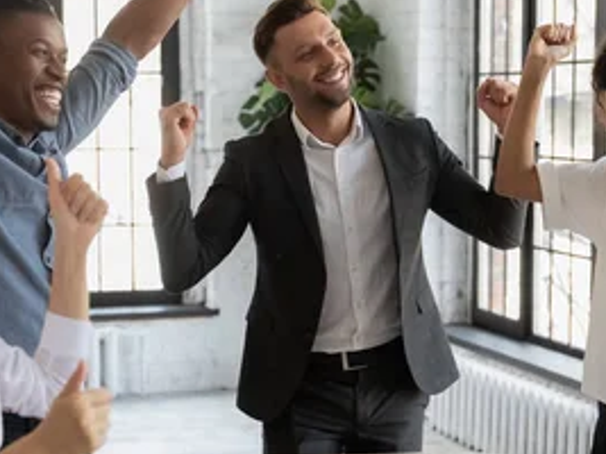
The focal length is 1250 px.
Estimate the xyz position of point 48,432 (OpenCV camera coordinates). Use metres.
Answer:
(-0.29, 0.23, 1.45)

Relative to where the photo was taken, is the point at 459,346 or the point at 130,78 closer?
the point at 130,78

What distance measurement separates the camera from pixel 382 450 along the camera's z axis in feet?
9.42

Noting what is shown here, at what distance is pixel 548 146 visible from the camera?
18.6ft

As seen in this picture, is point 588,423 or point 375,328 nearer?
point 375,328

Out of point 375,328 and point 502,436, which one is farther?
point 502,436

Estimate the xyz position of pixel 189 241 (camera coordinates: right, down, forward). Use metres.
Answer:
(-0.25, 0.03, 2.82)

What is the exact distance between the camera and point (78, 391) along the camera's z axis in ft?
4.90

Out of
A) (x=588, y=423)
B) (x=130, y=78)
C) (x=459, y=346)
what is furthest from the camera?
(x=459, y=346)

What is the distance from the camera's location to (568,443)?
495cm

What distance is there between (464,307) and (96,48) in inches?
168

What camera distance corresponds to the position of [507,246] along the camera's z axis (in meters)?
2.98

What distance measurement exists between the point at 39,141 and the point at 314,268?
769 mm

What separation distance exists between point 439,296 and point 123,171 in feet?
6.70

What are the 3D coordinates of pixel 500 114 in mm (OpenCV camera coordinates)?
(453, -258, 2842)

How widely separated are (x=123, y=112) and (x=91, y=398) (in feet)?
19.4

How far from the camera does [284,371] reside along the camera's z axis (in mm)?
2823

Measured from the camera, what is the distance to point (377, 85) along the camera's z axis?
6.85 metres

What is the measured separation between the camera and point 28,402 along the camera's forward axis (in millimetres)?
1830

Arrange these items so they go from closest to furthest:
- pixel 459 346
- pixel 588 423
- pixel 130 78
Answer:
pixel 130 78 → pixel 588 423 → pixel 459 346

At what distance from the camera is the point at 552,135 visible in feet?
18.4

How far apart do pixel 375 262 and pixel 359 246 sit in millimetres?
53

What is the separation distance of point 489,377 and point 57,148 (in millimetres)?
3559
